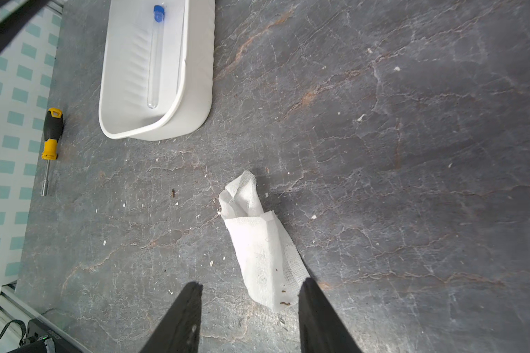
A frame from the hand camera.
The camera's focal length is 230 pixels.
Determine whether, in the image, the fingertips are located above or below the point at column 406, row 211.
below
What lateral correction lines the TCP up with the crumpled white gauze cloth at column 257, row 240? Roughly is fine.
right: 8mm
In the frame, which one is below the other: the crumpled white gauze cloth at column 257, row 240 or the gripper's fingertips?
the gripper's fingertips
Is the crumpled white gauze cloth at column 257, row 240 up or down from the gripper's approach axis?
down
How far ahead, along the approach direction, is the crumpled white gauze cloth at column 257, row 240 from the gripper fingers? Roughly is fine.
95mm
